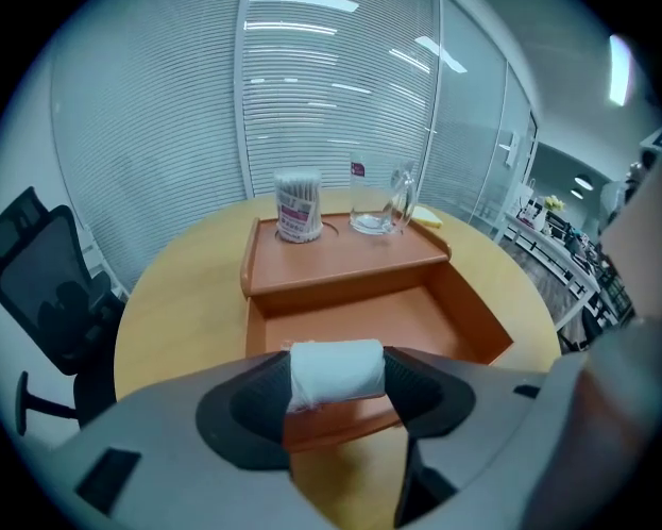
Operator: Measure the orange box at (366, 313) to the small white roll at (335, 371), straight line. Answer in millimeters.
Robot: Approximately 113mm.
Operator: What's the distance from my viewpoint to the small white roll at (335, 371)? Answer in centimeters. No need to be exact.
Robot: Approximately 8cm.
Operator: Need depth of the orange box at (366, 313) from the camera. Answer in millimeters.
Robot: Approximately 190mm.
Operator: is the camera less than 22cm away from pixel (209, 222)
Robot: No.
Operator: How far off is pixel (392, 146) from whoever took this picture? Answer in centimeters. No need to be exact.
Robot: Approximately 78cm.
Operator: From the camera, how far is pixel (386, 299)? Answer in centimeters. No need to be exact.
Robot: Approximately 21cm.
